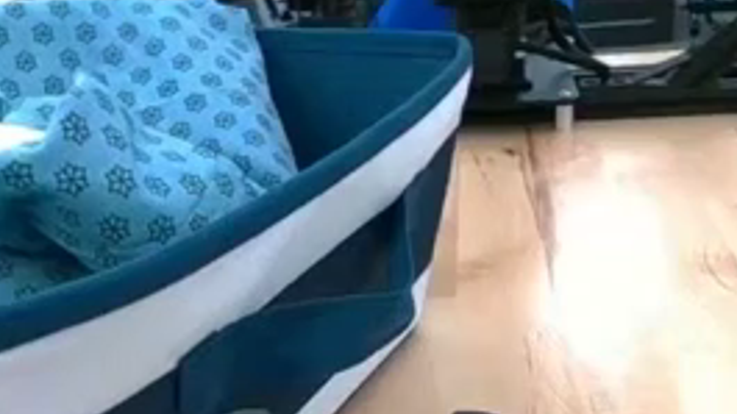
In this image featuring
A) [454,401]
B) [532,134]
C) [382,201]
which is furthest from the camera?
[532,134]

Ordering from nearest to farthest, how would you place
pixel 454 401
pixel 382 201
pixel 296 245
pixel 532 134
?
pixel 296 245 → pixel 382 201 → pixel 454 401 → pixel 532 134

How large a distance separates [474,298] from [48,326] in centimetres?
28.8

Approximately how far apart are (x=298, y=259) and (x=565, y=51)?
480mm

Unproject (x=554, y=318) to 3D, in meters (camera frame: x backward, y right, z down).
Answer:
(-0.430, 0.087, 0.053)

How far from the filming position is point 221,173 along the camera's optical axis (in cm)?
30.3

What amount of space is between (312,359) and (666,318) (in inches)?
8.71

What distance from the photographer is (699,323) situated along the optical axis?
16.42 inches

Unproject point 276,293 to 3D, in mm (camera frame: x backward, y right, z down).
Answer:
(-264, -28, 26)

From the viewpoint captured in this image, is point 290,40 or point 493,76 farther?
point 493,76

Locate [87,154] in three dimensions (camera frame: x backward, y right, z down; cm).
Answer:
(-26.1, -8.3, -1.5)

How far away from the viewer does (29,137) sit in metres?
0.269

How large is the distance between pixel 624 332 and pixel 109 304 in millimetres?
275

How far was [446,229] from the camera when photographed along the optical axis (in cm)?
52.7

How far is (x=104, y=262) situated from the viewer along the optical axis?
279 millimetres

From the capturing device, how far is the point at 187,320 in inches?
8.94

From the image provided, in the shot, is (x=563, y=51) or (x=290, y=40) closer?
(x=290, y=40)

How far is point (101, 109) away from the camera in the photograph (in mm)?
275

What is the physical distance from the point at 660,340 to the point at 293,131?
19.2cm

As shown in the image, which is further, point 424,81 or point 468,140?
point 468,140

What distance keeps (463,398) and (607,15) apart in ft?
11.138

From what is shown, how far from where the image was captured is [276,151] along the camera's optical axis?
39.0 cm

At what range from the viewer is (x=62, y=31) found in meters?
0.386
